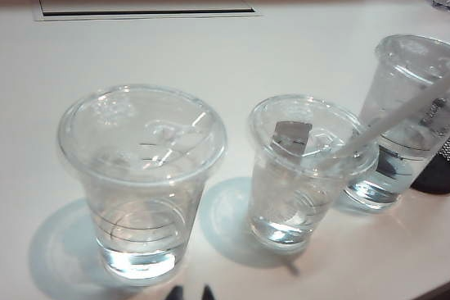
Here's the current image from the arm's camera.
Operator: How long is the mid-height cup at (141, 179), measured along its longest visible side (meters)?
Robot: 0.123 meters
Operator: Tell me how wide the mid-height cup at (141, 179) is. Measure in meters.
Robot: 0.087 meters
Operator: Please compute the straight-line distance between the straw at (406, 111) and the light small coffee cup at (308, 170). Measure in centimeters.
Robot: 6.8 centimeters
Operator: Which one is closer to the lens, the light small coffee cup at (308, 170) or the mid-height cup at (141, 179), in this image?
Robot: the mid-height cup
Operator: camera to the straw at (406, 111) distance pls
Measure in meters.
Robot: 0.223 meters
